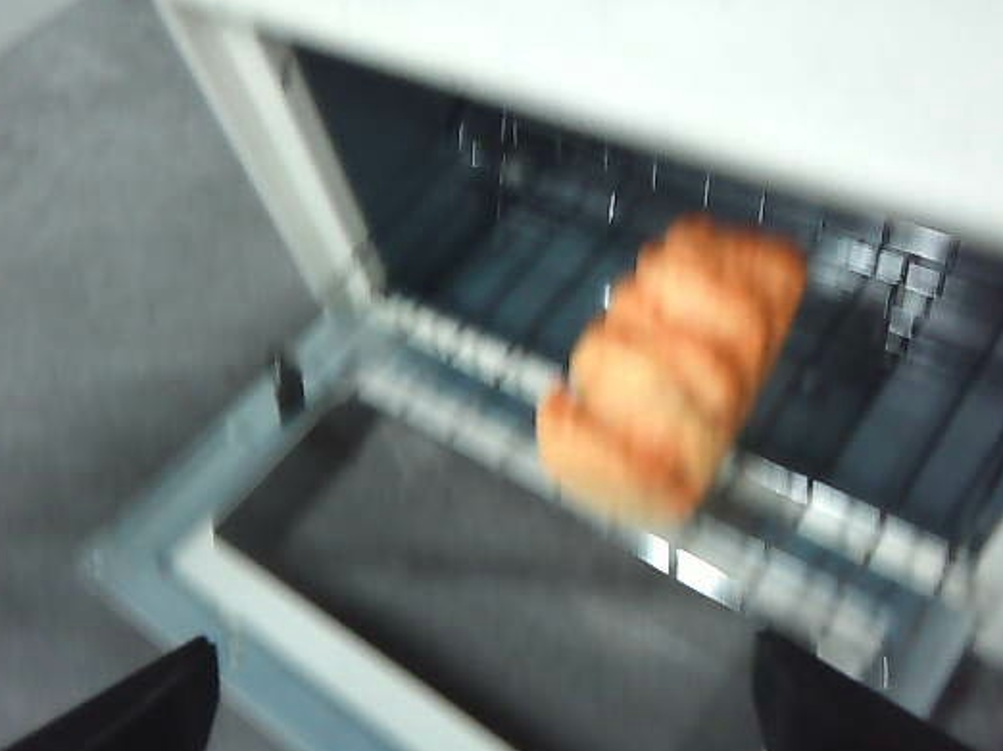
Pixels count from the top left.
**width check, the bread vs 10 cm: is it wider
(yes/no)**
No.

